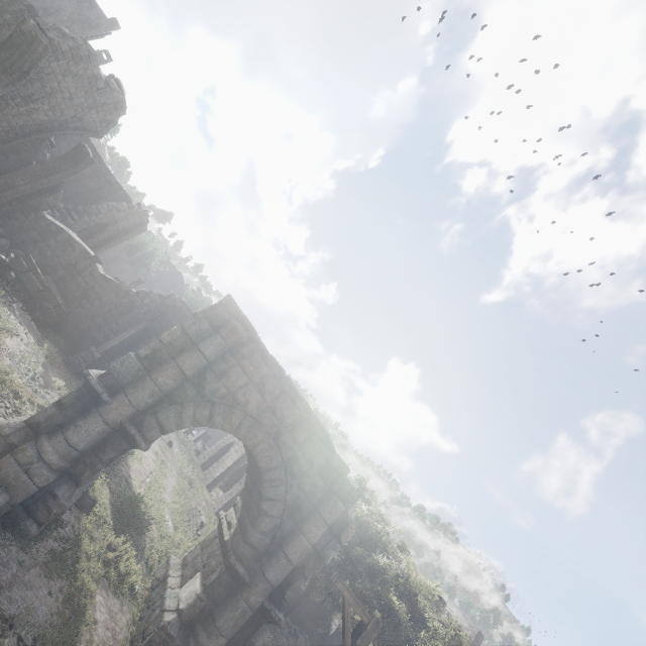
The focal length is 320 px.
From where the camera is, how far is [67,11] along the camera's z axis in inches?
1690

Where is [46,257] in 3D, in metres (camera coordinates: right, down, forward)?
(-13.73, -3.24, 16.06)

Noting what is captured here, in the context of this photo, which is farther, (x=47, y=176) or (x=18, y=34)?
(x=47, y=176)

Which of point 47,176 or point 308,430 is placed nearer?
point 308,430

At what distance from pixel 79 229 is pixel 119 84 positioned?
1167cm

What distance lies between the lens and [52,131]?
13211 mm

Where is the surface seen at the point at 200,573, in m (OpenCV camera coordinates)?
(-3.20, 6.55, 8.44)

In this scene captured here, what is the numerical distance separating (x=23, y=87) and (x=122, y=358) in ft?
35.9

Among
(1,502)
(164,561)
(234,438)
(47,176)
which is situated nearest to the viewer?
(1,502)

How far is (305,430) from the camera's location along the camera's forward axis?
928 centimetres

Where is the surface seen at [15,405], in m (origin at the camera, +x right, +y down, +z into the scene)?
(-8.21, 2.20, 8.62)

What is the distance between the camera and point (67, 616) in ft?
20.9

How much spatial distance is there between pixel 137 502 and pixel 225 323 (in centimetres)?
725

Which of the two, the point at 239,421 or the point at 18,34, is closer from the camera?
the point at 239,421

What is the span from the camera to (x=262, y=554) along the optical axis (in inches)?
329

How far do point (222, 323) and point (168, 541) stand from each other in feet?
27.7

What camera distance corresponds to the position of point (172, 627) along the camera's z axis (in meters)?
7.26

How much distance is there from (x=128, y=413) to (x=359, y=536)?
14104 millimetres

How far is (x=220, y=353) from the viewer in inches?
338

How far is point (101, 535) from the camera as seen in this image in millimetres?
8570

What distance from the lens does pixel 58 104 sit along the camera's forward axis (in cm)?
1242

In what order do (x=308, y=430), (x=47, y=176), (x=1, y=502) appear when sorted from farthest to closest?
(x=47, y=176)
(x=308, y=430)
(x=1, y=502)

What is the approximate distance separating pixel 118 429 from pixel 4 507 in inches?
86.7
